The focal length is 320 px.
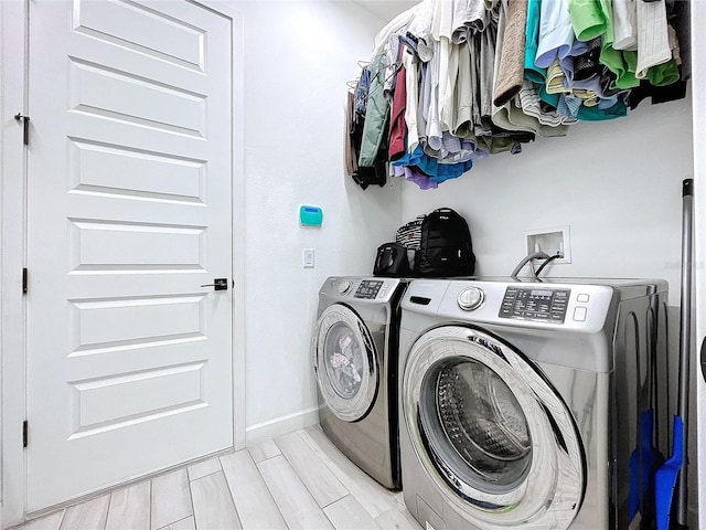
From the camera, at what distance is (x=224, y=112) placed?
1652 millimetres

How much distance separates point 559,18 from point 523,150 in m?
0.82

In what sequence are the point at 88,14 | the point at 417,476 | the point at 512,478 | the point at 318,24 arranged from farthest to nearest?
the point at 318,24
the point at 88,14
the point at 417,476
the point at 512,478

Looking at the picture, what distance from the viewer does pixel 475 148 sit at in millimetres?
1494

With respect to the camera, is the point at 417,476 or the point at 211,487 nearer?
the point at 417,476

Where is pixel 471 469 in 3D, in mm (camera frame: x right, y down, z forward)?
(380, 655, 1015)

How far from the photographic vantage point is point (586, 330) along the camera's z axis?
28.3 inches

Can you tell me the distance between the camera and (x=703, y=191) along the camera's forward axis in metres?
0.53

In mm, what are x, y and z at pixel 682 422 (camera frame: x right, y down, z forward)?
(975, 466, 938)

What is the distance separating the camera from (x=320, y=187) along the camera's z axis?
198 centimetres

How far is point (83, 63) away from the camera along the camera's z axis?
4.35 ft

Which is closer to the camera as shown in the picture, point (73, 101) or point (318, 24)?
point (73, 101)

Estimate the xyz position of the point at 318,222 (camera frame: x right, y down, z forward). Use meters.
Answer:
(-0.21, -0.26, 1.93)

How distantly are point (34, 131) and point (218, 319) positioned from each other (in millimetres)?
1041

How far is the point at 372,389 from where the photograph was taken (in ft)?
4.45

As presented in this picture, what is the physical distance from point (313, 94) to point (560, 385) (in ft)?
6.48

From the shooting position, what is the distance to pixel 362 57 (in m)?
2.21

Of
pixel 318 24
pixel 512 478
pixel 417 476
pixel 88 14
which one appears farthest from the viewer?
pixel 318 24

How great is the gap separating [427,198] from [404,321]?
1.30 m

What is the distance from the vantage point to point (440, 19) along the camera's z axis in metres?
1.27

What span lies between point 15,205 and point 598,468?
2006 mm

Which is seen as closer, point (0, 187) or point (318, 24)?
point (0, 187)

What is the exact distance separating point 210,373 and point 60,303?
68 cm
